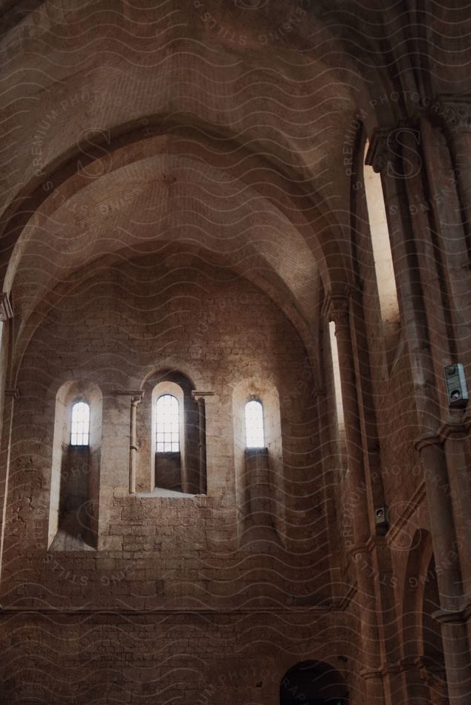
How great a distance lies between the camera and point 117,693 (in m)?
15.0

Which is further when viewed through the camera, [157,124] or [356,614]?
[157,124]

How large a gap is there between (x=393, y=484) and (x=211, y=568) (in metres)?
4.53

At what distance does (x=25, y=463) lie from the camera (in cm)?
1695

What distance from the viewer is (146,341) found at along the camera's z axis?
721 inches

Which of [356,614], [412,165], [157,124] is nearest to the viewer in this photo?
[412,165]

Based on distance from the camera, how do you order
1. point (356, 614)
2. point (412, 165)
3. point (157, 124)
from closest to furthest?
point (412, 165) → point (356, 614) → point (157, 124)

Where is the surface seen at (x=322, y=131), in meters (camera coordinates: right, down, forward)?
(1.30, -3.33, 15.20)

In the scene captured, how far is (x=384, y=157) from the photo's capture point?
11943 mm

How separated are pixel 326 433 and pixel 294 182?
14.3 ft

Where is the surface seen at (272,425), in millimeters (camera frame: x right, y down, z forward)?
(667, 1361, 17844)

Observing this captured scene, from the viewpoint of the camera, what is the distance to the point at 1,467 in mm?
16564

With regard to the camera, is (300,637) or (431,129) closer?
(431,129)

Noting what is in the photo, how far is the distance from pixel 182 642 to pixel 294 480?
358cm

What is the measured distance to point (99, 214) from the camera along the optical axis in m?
18.0

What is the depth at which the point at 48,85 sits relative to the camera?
48.3 ft

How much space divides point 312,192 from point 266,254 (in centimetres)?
237

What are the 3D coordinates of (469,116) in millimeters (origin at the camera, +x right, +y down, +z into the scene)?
(2687, -2705, 11702)

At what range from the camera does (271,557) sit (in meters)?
16.4

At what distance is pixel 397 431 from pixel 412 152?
3598 mm

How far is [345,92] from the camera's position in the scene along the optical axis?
552 inches

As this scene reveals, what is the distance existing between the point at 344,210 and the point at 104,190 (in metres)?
4.59

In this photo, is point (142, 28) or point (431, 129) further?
point (142, 28)
